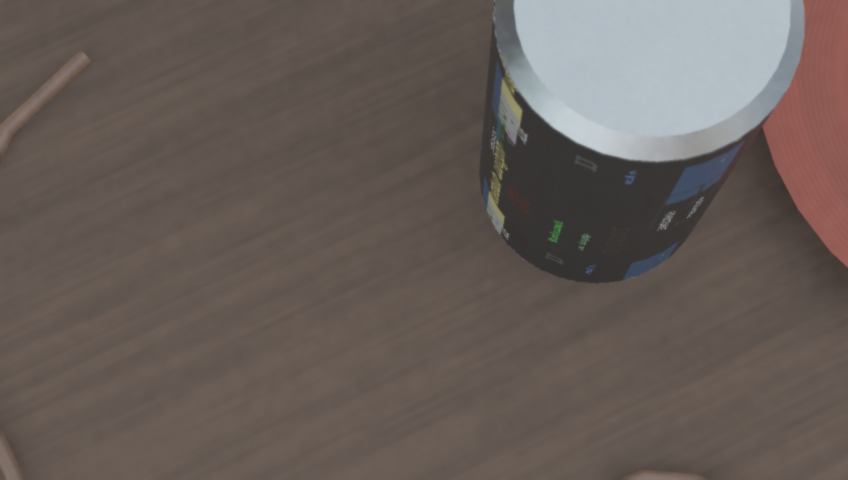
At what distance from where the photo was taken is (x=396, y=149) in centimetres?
41.6

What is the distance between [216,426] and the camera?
396mm

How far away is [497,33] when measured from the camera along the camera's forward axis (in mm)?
298

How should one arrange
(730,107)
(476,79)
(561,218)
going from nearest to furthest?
(730,107) < (561,218) < (476,79)

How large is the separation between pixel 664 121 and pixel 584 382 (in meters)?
0.127

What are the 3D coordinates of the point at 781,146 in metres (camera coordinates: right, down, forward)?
(0.102, -0.027, 0.399)

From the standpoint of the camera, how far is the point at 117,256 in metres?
0.408

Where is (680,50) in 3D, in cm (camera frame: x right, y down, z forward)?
(5.3, -3.9, 29.2)

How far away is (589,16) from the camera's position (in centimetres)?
29.4

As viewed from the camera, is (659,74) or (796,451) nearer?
(659,74)

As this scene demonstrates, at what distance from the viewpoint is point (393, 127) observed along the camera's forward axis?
0.418 m

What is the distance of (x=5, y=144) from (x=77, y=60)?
3.3cm

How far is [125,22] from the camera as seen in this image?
16.81 inches

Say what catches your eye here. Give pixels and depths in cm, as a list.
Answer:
- can (623, 122): 28.8 cm

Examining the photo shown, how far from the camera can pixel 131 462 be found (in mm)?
393

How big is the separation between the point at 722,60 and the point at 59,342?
0.211 meters
